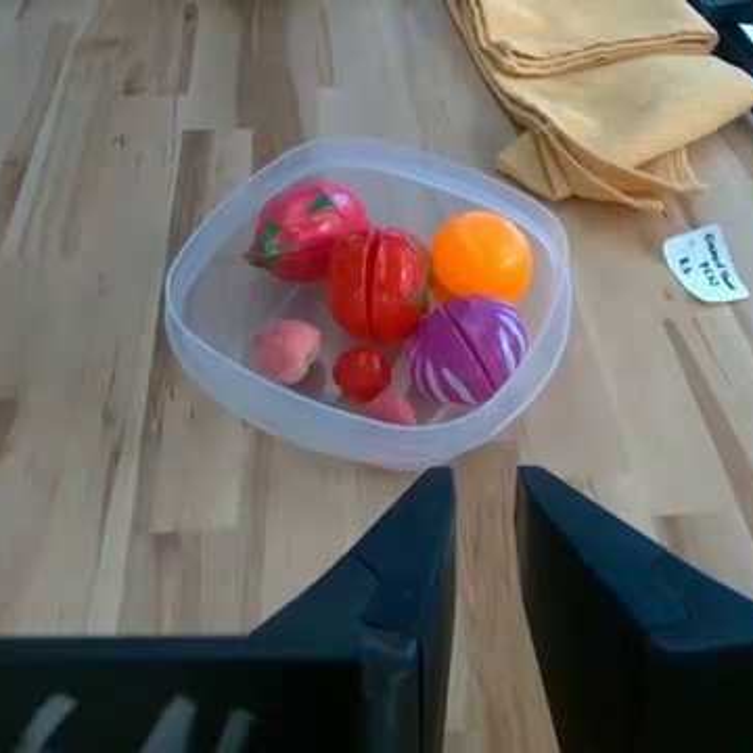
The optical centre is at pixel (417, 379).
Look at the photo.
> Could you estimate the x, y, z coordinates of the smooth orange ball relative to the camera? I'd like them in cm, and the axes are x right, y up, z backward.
(2.5, 6.5, -33.3)
